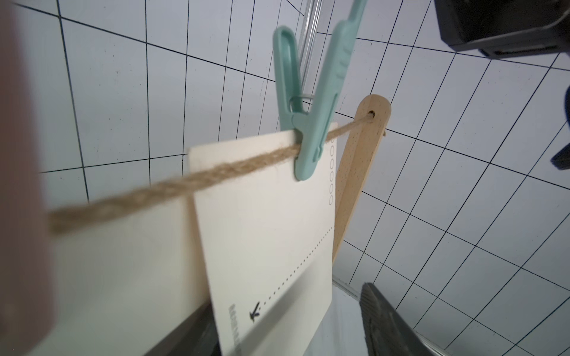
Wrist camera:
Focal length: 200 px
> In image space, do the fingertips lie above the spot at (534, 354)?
yes
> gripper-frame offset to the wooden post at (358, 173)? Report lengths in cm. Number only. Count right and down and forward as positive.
6.3, -0.5, 11.3
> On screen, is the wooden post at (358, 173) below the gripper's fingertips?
no
